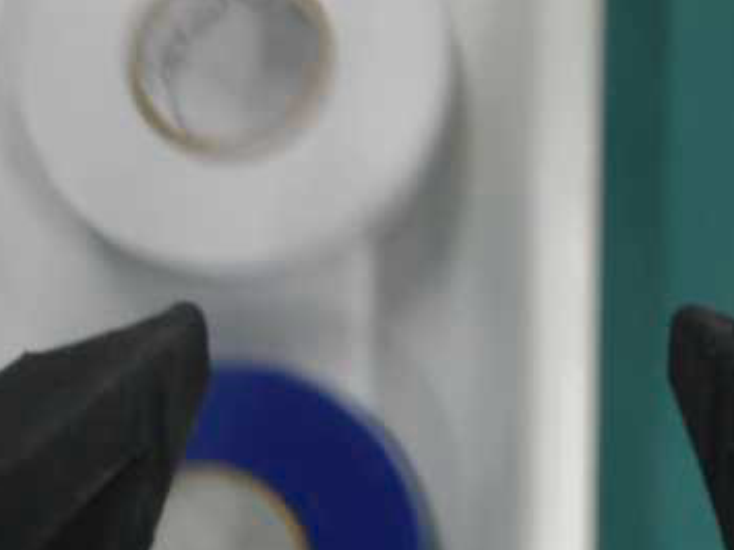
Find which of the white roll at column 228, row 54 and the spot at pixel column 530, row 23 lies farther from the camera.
The white roll at column 228, row 54 lies farther out.
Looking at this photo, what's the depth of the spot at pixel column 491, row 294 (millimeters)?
It's about 237 mm away.
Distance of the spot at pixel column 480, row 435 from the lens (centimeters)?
Maybe 23.6 cm.
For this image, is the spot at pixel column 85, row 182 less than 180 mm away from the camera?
no
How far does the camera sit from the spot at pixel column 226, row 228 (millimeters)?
Its depth is about 229 mm.
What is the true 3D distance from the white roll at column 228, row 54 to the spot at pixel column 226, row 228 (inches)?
That's roughly 1.4 in.
